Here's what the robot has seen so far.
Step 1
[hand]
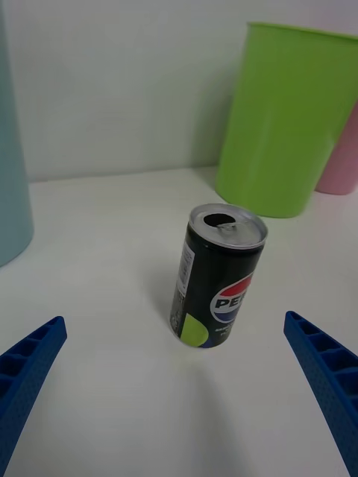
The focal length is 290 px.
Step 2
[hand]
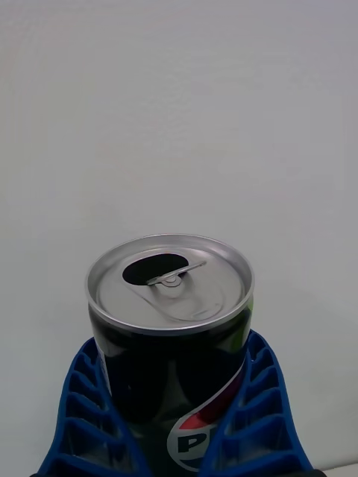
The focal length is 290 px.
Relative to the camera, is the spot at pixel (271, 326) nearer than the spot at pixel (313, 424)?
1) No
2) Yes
2)
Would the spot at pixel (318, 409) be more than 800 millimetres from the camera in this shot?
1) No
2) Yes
1)
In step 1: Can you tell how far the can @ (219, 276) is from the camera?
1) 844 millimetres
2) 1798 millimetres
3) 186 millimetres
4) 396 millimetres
3)
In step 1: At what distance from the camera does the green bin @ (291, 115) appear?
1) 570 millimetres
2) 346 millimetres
2)
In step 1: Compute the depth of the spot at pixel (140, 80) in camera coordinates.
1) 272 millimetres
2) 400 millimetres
2)
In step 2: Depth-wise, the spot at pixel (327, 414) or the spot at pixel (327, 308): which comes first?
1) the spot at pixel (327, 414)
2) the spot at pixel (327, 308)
2)
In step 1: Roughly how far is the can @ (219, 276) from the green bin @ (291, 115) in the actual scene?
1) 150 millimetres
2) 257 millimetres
2)
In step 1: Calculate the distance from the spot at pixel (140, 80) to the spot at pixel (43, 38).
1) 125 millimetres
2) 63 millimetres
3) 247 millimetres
1)
